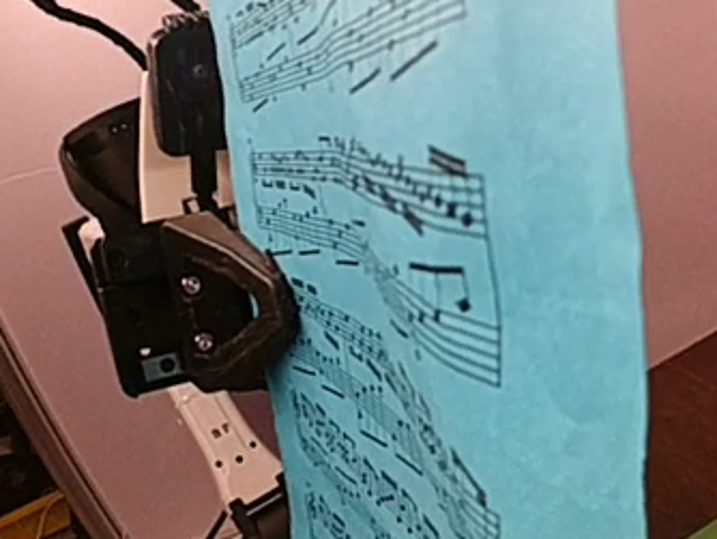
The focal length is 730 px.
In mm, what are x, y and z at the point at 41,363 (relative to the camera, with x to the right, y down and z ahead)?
(-358, 112, 772)

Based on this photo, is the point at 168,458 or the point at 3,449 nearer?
the point at 168,458

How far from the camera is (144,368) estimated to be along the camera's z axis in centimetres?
27.9

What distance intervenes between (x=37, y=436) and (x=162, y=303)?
1.986 ft

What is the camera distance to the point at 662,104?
799 millimetres

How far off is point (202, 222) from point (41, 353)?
61.3 centimetres

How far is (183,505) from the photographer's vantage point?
831 mm

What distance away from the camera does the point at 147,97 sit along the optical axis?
11.00 inches

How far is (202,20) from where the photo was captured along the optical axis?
0.258 metres

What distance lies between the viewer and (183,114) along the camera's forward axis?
27.2 centimetres

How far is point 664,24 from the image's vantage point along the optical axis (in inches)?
30.68

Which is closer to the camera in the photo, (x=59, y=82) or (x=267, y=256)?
(x=267, y=256)

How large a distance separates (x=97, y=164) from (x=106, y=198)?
17 mm

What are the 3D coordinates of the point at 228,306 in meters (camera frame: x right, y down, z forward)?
(-0.046, 0.013, 0.257)

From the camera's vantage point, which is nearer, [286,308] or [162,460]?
[286,308]

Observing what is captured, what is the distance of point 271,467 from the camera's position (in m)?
0.591

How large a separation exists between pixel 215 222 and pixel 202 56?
6.5 centimetres
